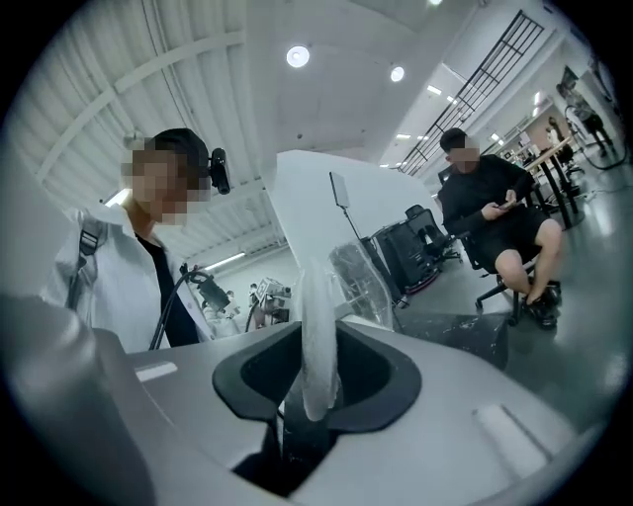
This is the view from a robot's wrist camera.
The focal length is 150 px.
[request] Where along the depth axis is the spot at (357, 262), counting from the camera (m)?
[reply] 1.530 metres.
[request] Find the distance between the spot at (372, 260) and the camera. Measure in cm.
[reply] Estimated at 159.0 centimetres.
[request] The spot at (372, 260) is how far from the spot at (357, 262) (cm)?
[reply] Straight line: 19.5 centimetres.
